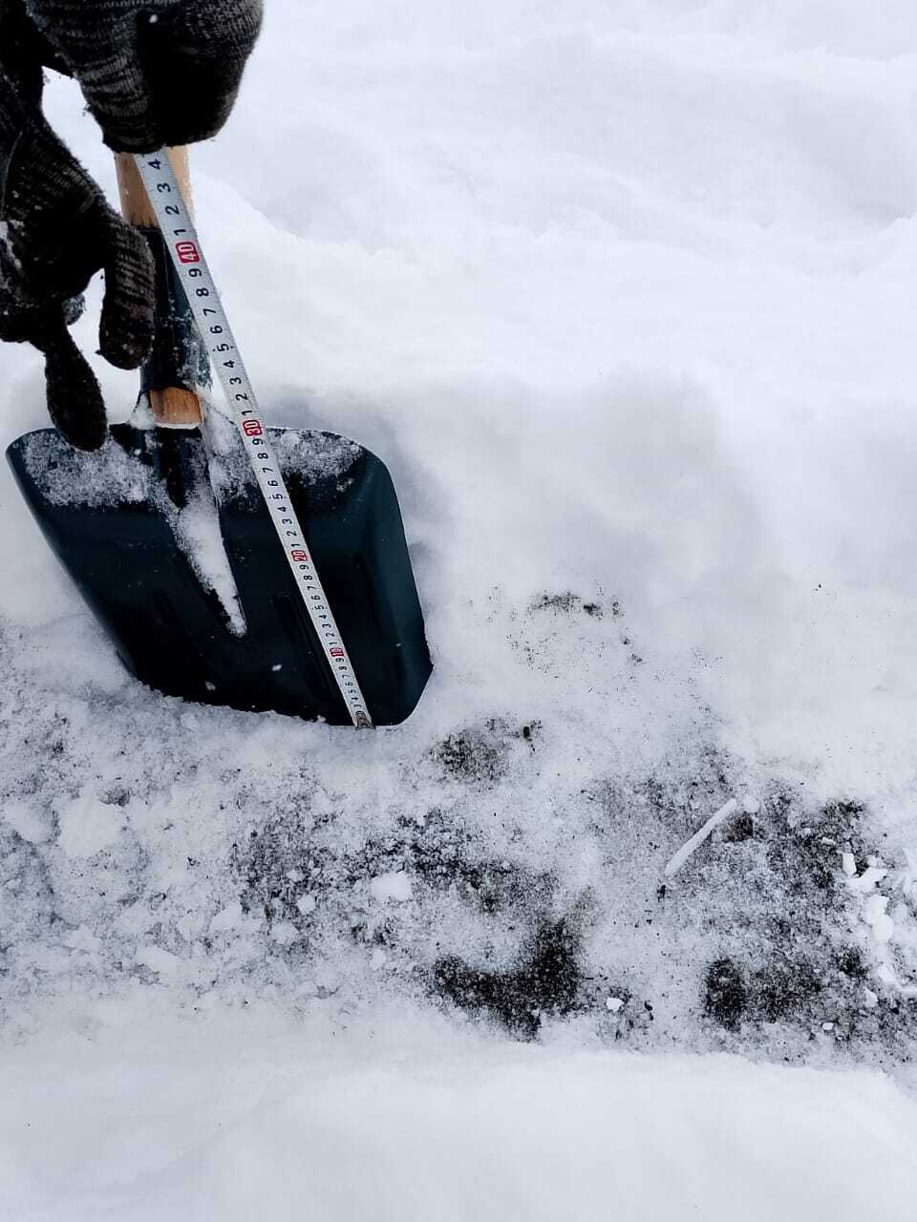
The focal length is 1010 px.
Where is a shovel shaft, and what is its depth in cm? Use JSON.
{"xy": [144, 219], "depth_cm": 70.2}
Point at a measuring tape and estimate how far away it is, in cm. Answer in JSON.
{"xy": [247, 413], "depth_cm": 72.2}
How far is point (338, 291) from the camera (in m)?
0.959
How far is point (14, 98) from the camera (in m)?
0.601
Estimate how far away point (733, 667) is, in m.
0.927
